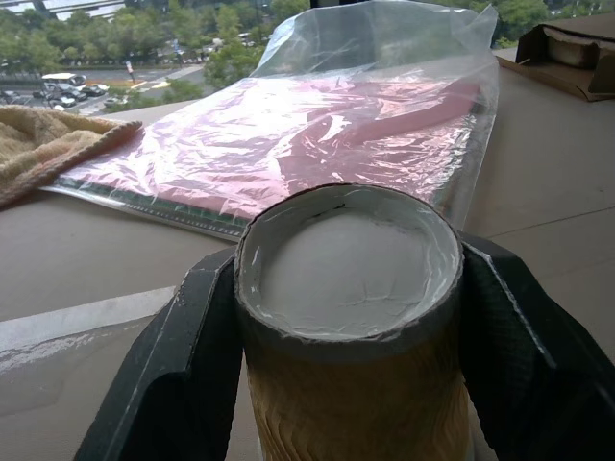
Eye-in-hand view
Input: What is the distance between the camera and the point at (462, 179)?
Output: approx. 10.4 in
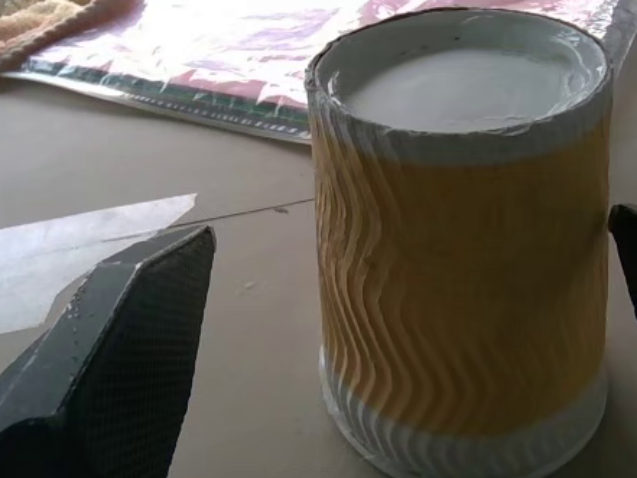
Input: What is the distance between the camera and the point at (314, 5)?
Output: approx. 14.5 in
